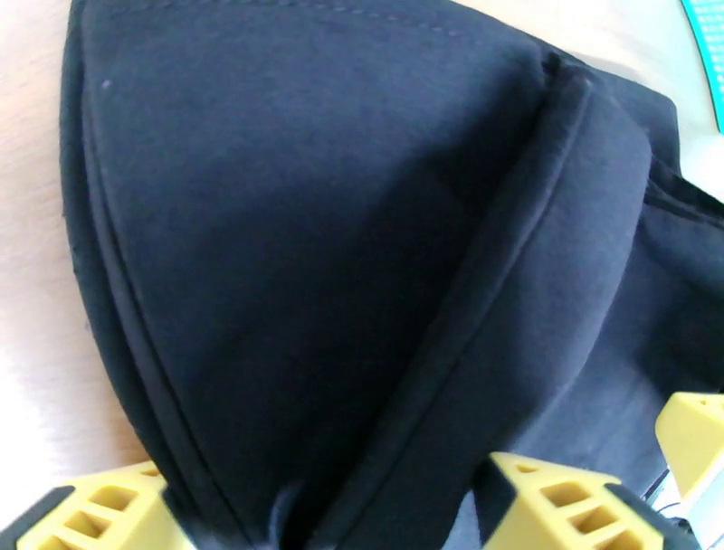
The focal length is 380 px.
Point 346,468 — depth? That's 9.1 cm.
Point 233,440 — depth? That's 8.0 cm.
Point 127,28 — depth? That's 5.6 cm.
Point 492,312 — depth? That's 8.1 cm.
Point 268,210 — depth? That's 7.7 cm.
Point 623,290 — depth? That's 12.1 cm.
